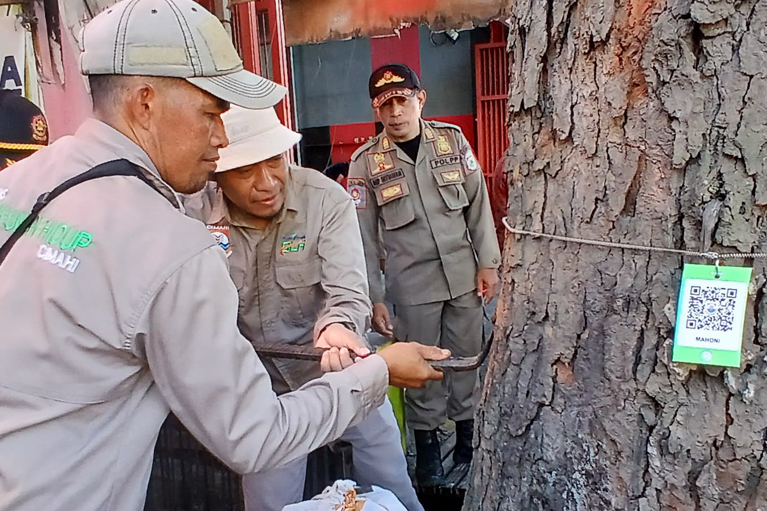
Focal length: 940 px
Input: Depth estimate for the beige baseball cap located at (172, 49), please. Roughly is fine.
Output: ~1.3 m.
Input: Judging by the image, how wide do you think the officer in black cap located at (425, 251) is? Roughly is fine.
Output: ~0.4 m.
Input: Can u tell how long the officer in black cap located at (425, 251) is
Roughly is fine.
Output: ~1.4 m.
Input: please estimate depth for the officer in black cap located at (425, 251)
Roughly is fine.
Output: ~3.2 m.
